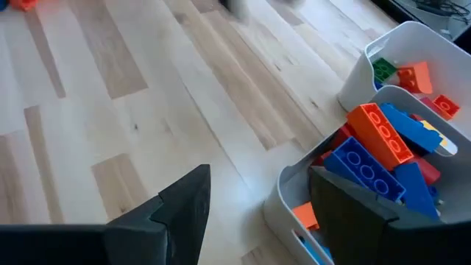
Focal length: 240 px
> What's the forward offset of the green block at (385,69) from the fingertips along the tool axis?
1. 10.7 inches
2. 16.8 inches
1.
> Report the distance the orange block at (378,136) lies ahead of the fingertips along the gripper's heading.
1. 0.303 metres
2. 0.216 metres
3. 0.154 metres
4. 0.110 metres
4.
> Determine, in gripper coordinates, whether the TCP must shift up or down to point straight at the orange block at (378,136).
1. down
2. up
1.
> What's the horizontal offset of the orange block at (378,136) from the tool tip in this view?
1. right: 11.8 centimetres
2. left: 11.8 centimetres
1.
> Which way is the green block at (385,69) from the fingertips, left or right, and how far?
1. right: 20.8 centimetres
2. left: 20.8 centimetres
1.
